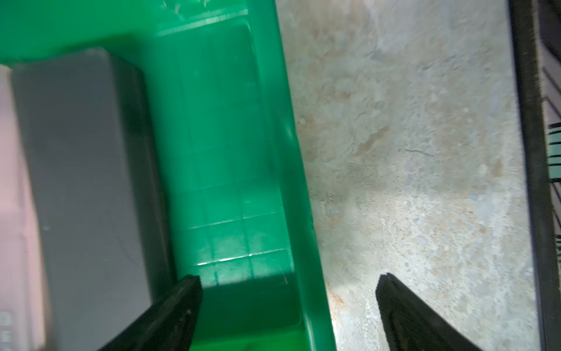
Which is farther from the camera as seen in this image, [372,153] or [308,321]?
[372,153]

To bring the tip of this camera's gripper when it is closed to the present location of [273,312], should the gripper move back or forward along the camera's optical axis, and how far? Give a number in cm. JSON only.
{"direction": "forward", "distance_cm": 5.3}

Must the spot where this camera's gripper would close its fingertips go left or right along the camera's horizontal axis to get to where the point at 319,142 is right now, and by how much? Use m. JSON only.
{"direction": "right", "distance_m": 0.025}

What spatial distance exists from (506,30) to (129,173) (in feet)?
0.879

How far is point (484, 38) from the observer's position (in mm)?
135

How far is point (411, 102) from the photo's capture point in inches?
5.47

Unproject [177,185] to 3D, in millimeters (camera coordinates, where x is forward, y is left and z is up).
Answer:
(149, 81, -8)

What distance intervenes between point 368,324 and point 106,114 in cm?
22.3

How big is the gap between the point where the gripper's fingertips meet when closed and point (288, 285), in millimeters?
58

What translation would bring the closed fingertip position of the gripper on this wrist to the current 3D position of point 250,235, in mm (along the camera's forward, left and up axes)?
(52, 25, 8)

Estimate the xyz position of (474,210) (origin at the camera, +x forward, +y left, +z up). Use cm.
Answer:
(14.0, -13.6, -2.4)

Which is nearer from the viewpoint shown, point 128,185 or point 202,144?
point 128,185

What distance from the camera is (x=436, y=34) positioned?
13.6cm

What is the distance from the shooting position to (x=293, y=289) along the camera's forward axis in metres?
0.147

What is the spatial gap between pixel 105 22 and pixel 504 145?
0.925 ft

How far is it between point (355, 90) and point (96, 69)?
16.8 centimetres

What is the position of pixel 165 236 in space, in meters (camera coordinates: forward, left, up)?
(0.144, 0.087, -0.043)

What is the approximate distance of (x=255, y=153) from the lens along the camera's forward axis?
144 mm

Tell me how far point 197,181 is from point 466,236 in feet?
0.657

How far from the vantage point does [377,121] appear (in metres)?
0.140

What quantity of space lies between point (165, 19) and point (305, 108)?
0.112m

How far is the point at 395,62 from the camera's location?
0.138 meters

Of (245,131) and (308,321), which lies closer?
(308,321)

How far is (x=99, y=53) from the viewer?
0.400 feet

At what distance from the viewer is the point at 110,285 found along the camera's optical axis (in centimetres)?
12.6
